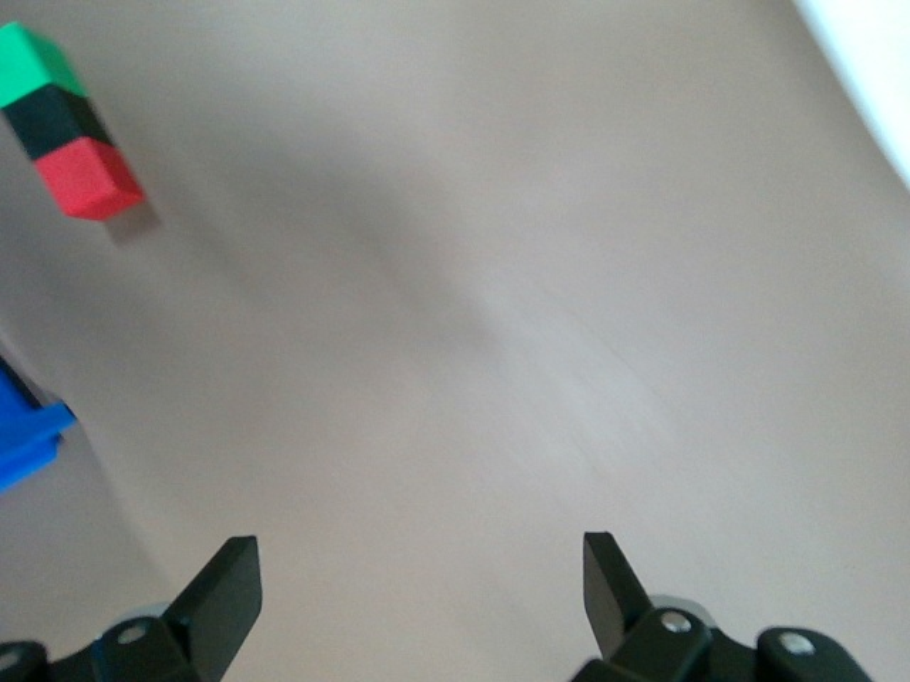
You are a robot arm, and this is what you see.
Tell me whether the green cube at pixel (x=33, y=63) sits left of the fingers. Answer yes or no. yes
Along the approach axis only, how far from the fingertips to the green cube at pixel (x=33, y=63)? 6.7 in ahead.
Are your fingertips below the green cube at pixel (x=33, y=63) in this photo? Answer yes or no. Yes.
